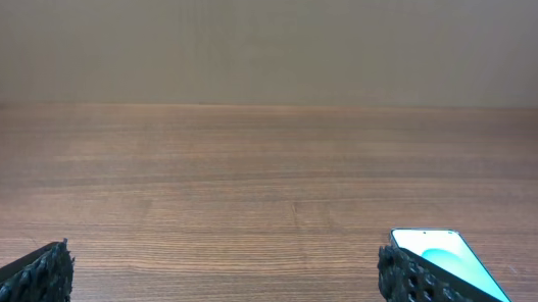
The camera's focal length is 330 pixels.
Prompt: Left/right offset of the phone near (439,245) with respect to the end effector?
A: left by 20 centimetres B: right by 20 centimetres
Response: B

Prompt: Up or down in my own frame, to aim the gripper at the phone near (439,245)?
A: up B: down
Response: B

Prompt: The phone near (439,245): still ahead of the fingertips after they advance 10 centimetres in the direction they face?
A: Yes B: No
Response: A

